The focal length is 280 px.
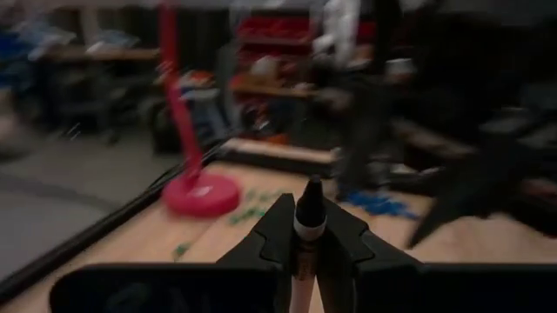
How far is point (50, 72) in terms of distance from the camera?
121.73 inches

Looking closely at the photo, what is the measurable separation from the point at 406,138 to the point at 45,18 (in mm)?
4445

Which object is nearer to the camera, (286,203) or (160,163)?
(286,203)

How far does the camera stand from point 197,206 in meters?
0.484

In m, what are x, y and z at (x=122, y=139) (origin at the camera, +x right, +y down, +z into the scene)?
(-1.910, -0.237, 3.390)

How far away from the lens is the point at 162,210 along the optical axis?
502 mm

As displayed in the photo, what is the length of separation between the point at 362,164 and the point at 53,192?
2.710m

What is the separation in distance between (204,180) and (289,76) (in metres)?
2.457

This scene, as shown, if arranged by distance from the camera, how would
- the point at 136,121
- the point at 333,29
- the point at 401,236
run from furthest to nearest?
the point at 136,121, the point at 333,29, the point at 401,236

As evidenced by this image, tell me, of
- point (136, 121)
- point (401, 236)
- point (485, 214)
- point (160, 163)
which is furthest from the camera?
point (136, 121)

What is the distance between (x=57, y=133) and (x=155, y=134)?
145.6cm

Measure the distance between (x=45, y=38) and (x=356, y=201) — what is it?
401.5 cm

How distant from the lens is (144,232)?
1.446 ft

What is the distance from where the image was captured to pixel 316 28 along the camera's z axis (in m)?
3.425

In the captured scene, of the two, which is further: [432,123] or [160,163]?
[160,163]

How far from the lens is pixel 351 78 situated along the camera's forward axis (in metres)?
0.197

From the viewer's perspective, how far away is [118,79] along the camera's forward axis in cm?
339.1

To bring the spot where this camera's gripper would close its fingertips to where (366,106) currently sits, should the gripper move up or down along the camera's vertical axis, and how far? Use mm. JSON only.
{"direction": "up", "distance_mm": 53}

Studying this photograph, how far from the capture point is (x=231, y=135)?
7.447 ft

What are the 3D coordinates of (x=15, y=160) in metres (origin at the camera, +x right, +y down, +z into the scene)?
(-2.534, 0.013, 2.668)

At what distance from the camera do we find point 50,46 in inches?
119.14

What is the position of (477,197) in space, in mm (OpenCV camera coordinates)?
(108, 21, 153)

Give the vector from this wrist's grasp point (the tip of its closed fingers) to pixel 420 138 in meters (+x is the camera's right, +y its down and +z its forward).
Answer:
(0.082, -0.032, 0.075)

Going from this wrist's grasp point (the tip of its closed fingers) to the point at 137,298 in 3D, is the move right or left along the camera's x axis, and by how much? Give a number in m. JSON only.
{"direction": "left", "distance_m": 0.028}

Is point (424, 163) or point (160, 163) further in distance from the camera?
point (160, 163)

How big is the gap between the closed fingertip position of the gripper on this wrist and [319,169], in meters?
0.581

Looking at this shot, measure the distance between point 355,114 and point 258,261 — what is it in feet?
0.501
